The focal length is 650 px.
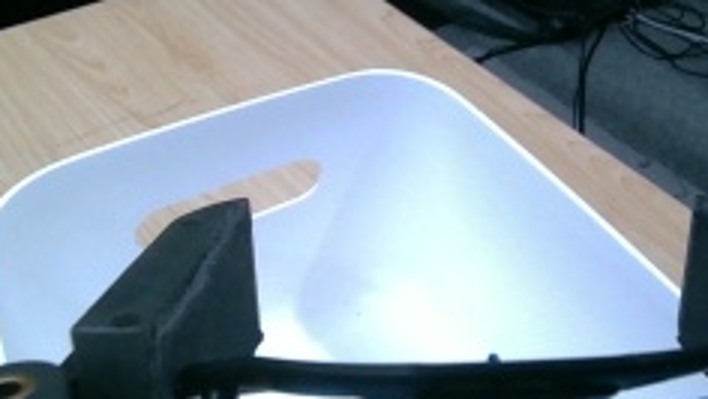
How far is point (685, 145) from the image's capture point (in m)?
1.535

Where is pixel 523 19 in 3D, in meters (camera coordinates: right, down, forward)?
(0.477, -0.505, 1.788)

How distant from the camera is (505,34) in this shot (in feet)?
5.887

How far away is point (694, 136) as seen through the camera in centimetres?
156.0

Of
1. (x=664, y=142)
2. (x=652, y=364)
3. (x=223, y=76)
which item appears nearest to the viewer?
(x=652, y=364)

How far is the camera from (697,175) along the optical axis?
1.464 metres

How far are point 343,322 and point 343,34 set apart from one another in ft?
0.951

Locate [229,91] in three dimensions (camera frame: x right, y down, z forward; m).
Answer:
(-0.092, -0.081, 0.499)

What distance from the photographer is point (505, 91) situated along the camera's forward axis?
519 millimetres

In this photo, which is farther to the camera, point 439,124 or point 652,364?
point 439,124

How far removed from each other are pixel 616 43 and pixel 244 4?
5.011ft

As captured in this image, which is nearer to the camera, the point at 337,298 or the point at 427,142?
the point at 427,142

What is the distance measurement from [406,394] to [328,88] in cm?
21.2

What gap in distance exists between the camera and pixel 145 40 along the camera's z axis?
1.764 feet

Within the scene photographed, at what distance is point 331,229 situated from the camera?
334mm

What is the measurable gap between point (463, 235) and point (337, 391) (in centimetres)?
23.5

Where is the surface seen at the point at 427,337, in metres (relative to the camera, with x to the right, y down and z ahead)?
(0.040, 0.074, 0.351)

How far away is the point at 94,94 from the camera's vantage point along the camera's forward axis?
488 millimetres

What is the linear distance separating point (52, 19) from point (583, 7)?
4.884ft

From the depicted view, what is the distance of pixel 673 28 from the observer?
1.883 m

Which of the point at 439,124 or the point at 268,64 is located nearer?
the point at 439,124

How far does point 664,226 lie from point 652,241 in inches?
0.71

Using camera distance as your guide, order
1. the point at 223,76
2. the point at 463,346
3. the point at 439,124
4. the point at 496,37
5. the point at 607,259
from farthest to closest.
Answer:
1. the point at 496,37
2. the point at 223,76
3. the point at 463,346
4. the point at 439,124
5. the point at 607,259
